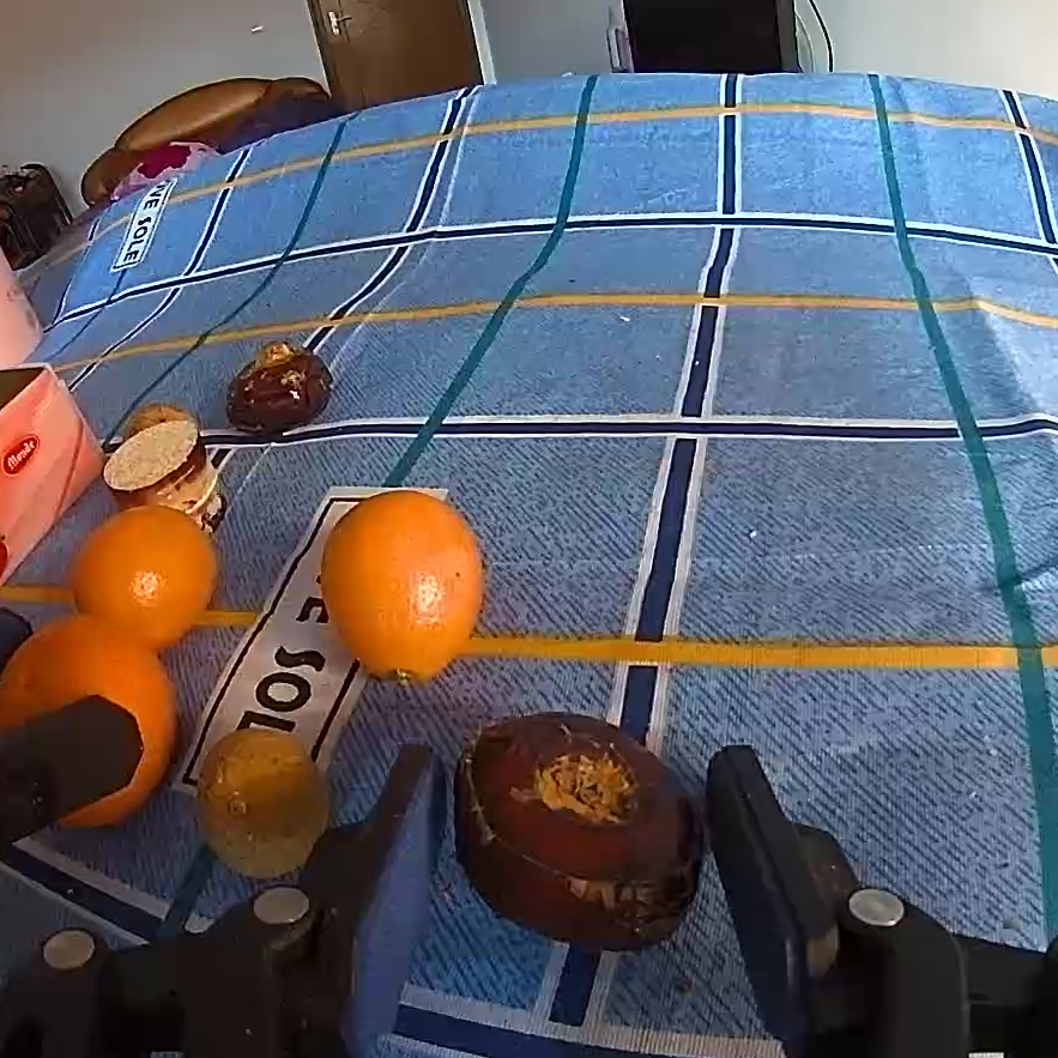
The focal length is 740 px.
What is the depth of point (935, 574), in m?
0.15
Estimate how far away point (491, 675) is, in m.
0.15
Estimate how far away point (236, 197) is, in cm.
38.4
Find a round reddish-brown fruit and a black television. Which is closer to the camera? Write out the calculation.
Round reddish-brown fruit: pixel (578, 834), depth ≈ 9.8 cm
Black television: pixel (712, 6), depth ≈ 129.4 cm
Comparison: 9.8 < 129.4
Closer to the camera: round reddish-brown fruit
